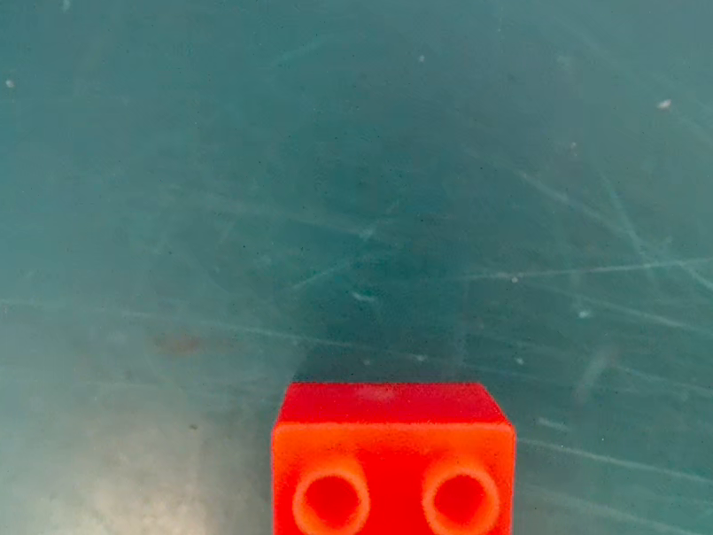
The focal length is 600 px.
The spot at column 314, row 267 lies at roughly 96 mm from the camera.
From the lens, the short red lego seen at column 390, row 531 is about 74 mm away.
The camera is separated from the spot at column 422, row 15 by 92 mm.
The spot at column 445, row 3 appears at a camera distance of 92 mm.
